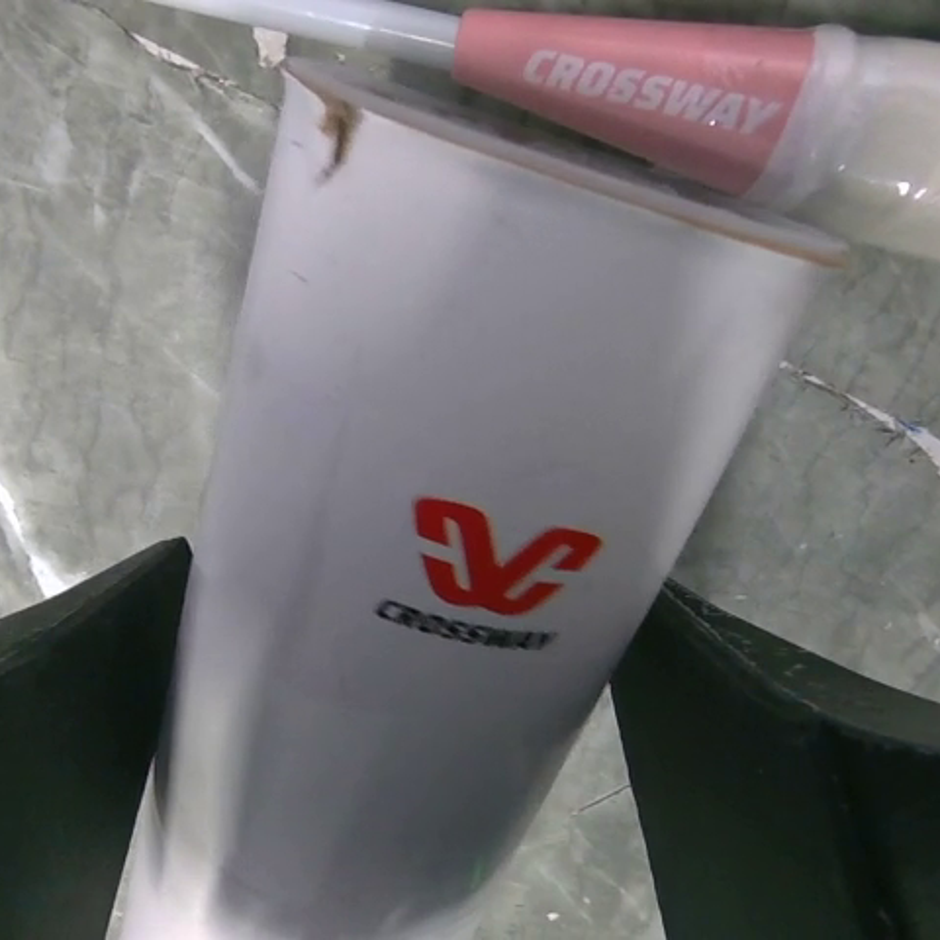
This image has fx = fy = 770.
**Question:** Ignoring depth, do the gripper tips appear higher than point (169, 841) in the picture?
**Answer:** Yes.

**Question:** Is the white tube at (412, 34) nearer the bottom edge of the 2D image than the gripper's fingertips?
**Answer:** No.

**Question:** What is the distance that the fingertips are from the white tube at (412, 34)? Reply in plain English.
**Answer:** Straight-line range from the fingertips to the white tube at (412, 34): 90 millimetres.

